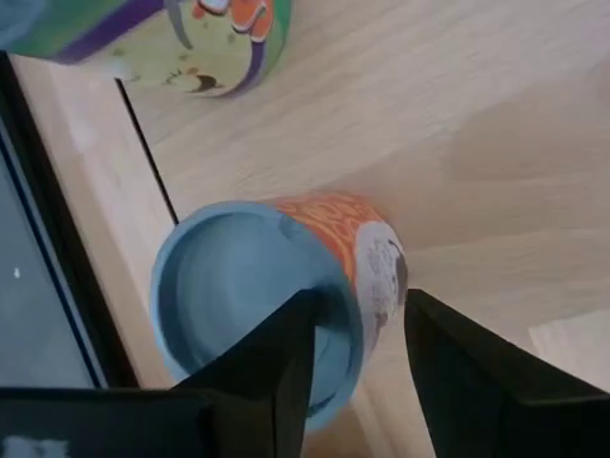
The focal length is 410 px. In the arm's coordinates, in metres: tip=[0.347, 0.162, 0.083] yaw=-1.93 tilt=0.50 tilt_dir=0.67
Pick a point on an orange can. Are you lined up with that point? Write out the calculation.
Orange can: at (290, 286)
Spot straight below the gripper: (358, 305)
Gap right in the image ~ -0.016 m
Gap up in the image ~ 0.006 m
Image right, in the arm's axes = (cos(yaw), sin(yaw)) = (cos(-1.93), sin(-1.93)) = (-0.352, -0.936)
Image up, in the arm's axes = (-sin(yaw), cos(yaw)) = (0.936, -0.352)
Move = gap right * image right + gap up * image up = -0.016 * (-0.352, -0.936) + 0.006 * (0.936, -0.352) = (0.011, 0.013) m
Goal = tip + move = (0.347, 0.162) + (0.011, 0.013) = (0.358, 0.175) m
Distance to move = sqrt(0.011**2 + 0.013**2) = 0.017 m
Lined up (within 0.02 m)? 0.017 < 0.02, so yes
